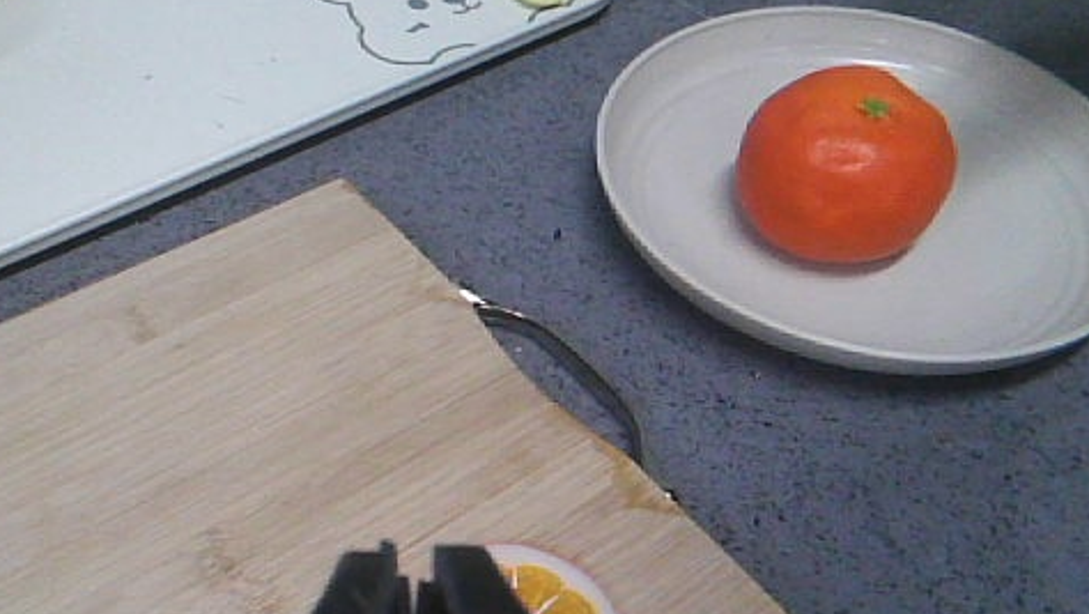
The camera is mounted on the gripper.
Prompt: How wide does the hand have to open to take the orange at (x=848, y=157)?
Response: 7.0 cm.

